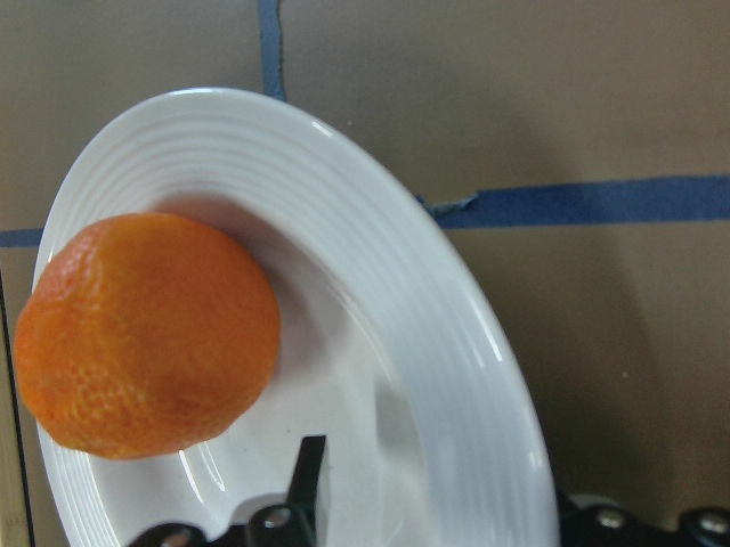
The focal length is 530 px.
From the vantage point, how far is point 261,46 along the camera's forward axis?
17.6 centimetres

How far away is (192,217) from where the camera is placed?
0.555 feet

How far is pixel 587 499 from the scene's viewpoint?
0.119 metres

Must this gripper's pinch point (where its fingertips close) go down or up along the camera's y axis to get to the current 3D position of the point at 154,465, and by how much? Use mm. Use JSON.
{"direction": "down", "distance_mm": 23}

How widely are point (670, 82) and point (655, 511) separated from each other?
3.87 inches

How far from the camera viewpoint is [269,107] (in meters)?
0.136

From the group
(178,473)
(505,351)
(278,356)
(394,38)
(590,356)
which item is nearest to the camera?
(505,351)

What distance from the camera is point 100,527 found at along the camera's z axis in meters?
0.222

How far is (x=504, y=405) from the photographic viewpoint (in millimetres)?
110

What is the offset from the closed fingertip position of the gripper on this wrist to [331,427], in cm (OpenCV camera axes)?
(-2.4, -0.9, 1.2)

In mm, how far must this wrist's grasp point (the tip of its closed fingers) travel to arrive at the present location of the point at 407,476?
8

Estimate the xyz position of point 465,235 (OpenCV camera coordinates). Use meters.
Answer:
(0.025, -0.009, 0.143)

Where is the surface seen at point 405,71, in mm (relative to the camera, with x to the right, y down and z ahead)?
(9, -56, 148)

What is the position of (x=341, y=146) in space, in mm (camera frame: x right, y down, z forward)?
(-7, -29, 124)

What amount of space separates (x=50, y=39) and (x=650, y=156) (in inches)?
10.66

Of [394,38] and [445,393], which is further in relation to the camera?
[394,38]

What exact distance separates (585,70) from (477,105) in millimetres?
27

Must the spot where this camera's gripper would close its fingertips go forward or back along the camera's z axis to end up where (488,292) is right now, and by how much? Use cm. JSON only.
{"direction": "back", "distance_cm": 1.9}

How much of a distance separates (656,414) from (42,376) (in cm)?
15.4

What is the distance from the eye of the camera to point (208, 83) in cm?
19.4

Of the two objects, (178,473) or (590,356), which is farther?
(178,473)

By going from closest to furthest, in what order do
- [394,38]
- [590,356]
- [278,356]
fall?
[590,356], [394,38], [278,356]

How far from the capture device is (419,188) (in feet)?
0.490

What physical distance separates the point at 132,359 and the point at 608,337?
117mm

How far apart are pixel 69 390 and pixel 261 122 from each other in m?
0.085

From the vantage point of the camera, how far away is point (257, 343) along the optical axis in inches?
6.07

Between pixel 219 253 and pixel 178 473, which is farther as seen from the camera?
pixel 178 473
